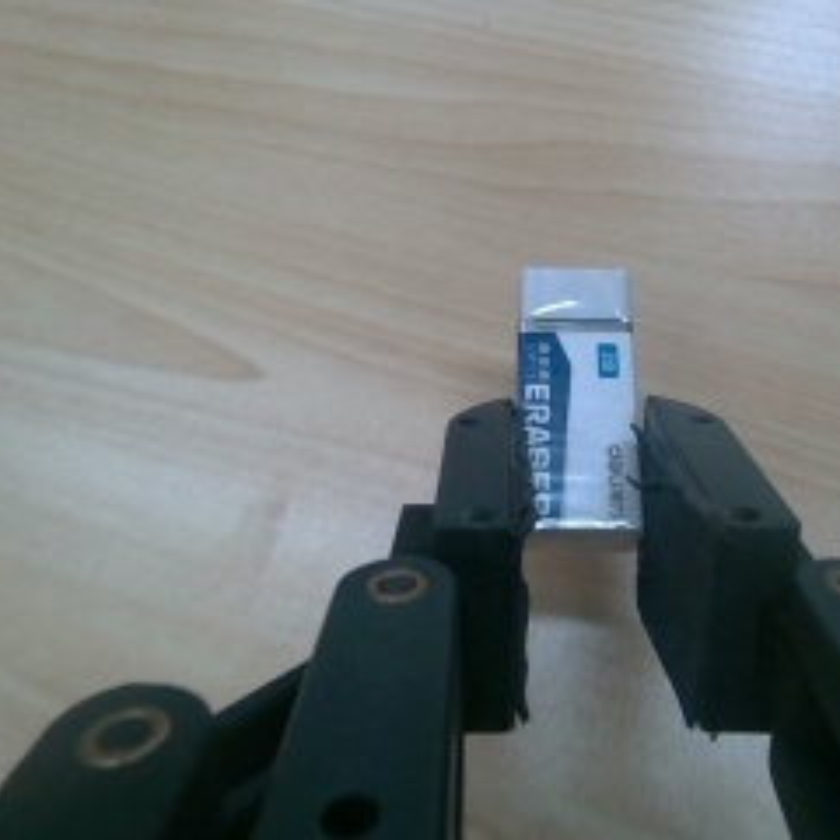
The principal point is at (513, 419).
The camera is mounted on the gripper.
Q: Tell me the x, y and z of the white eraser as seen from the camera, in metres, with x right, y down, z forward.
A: 0.008, -0.009, 0.101
